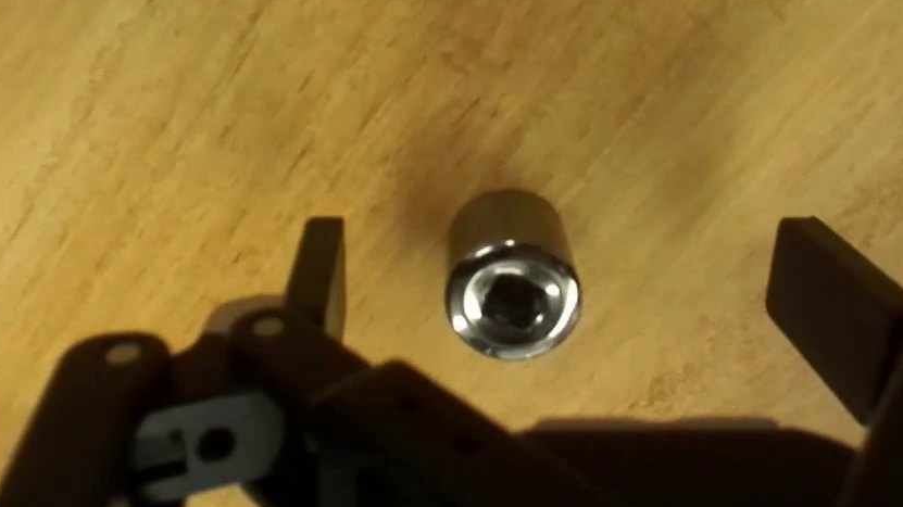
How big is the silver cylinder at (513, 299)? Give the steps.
True size ≈ 3.6 cm
Opposite edges: (513, 190), (513, 359)
Size in pixels = 359 − 190 = 169 px
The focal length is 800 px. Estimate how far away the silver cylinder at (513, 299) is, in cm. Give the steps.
Distance from the camera = focal length × true size ÷ size in pixels = 800 × 3.6 ÷ 169 = 17.0 cm
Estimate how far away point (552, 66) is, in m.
0.17
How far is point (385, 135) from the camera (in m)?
0.17
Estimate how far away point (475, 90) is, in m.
0.17
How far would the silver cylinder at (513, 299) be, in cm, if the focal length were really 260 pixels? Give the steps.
Distance from the camera = focal length × true size ÷ size in pixels = 260 × 3.6 ÷ 169 = 5.5 cm
